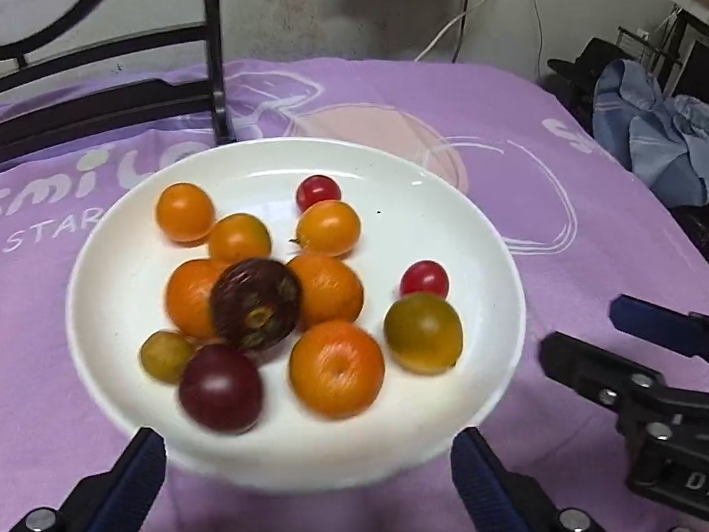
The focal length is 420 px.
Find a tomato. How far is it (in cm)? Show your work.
Pixel: (318, 188)
Opposite edges: (296, 198), (336, 183)
Size in pixels = sqrt((336 - 296)^2 + (198 - 183)^2) = 43 px
Physical size: about 2.8 cm
Distance from the camera = focal length * physical size / size in pixels = 420 * 2.8 / 43 = 27.3 cm
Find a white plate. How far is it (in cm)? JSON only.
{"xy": [414, 217], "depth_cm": 28.8}
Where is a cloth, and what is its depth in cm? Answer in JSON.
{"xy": [641, 139], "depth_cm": 67.1}
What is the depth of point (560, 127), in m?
0.396
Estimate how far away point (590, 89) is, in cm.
77.0
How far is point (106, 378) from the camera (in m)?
0.183
